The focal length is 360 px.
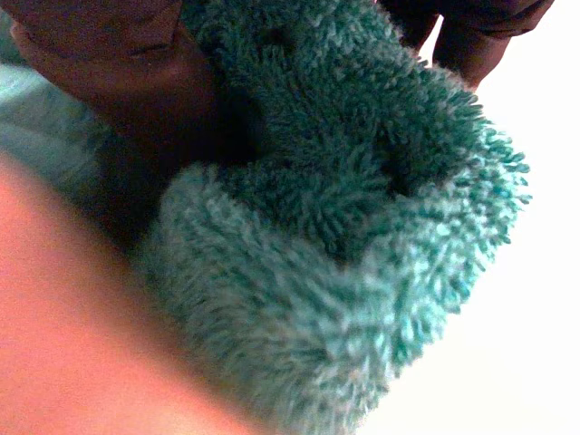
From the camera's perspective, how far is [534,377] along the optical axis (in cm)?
46.4

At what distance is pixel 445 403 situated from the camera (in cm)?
45.6

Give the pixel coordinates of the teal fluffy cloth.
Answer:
(344, 227)

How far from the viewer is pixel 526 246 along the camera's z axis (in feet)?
1.580

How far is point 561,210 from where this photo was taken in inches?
19.24

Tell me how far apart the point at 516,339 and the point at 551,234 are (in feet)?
0.495

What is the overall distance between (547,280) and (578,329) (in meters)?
0.074

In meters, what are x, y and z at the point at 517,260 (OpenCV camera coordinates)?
(0.313, 0.062, 0.480)

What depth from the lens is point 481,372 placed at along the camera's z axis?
0.463 m

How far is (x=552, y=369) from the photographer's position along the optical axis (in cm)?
46.6

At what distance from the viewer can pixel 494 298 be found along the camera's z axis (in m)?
0.474

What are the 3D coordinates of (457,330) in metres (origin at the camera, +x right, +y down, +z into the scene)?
(0.224, 0.153, 0.468)

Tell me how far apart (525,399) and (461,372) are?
89mm

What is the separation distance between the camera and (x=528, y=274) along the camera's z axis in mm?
479

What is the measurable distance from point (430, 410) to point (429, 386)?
0.096 ft
